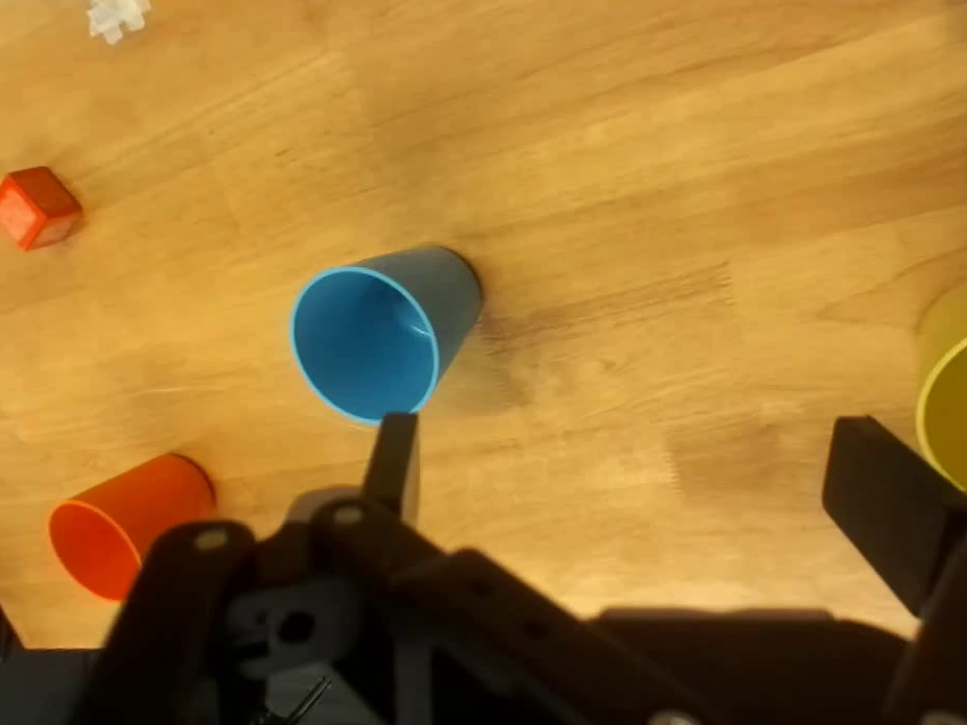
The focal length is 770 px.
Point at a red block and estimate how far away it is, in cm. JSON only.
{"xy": [36, 210], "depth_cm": 46.9}
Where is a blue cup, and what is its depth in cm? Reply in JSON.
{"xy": [387, 309], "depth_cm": 42.2}
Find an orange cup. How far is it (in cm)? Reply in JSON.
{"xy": [165, 497], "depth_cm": 50.8}
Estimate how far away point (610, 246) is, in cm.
37.6
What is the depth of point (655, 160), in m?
0.353
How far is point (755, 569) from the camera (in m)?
0.414
